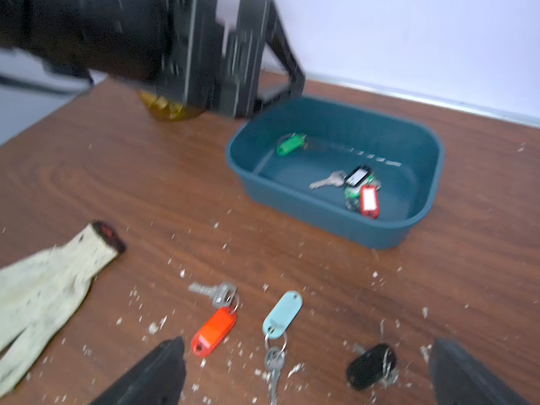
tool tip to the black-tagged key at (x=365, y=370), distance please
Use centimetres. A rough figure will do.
~18 cm.
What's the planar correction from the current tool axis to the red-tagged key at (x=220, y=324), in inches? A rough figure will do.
Left: 3 in and down: 5 in.
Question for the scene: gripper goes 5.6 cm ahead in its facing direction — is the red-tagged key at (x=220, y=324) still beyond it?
Yes.
